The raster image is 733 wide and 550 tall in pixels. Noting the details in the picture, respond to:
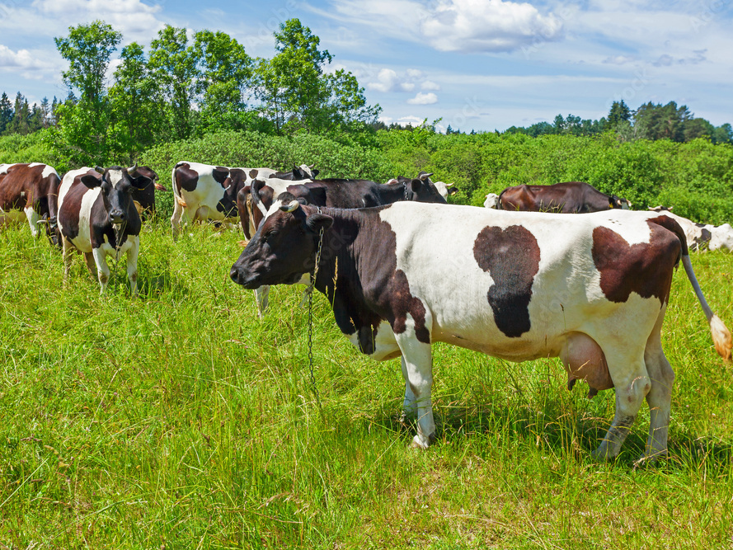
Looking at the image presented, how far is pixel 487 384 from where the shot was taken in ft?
15.6

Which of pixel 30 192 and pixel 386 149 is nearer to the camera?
pixel 30 192

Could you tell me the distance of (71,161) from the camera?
30917 mm

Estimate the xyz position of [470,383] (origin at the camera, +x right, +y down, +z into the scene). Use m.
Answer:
(0.92, 0.95, 4.91)

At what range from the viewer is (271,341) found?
609 cm

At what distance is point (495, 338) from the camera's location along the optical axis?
397 cm

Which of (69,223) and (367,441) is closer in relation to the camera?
(367,441)

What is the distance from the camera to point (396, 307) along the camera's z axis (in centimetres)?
422

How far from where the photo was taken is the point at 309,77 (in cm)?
2785

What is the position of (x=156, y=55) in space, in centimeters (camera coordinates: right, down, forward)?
(-1147, -1197, 3085)

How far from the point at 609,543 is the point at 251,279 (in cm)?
311

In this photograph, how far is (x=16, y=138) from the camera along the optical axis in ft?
124

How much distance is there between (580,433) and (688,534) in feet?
4.36

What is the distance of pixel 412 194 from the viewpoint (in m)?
10.3

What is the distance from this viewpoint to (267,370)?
5032mm

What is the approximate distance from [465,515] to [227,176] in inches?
442

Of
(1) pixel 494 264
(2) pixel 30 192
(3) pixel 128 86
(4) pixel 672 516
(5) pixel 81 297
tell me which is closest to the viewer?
(4) pixel 672 516

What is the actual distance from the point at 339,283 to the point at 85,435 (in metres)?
2.21

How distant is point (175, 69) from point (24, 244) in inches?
951

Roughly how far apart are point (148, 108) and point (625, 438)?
1287 inches

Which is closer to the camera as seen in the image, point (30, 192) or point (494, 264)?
point (494, 264)

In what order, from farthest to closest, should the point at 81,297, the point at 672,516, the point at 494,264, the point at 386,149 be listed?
the point at 386,149 > the point at 81,297 > the point at 494,264 > the point at 672,516

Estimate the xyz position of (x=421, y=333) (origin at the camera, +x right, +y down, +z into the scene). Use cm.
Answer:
(41, 43, 415)
